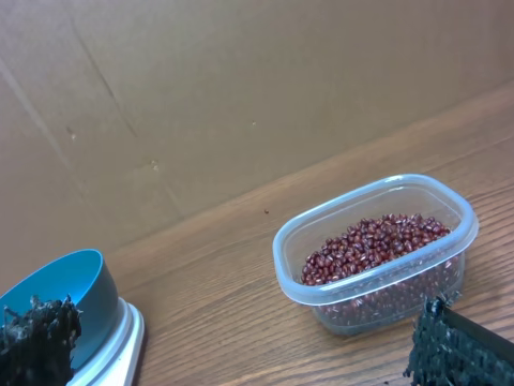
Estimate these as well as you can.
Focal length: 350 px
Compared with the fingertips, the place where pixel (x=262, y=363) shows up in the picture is lower.
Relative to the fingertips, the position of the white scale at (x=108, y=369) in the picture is lower.
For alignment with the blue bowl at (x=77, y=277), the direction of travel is left.
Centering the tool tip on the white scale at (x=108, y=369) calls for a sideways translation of 5.6 inches to the left.
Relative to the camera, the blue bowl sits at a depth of 17.0 inches.
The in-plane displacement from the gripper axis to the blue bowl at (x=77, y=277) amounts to 8.6 inches to the left and 8.1 inches down.
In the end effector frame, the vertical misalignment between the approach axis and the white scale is 9.2 inches down.
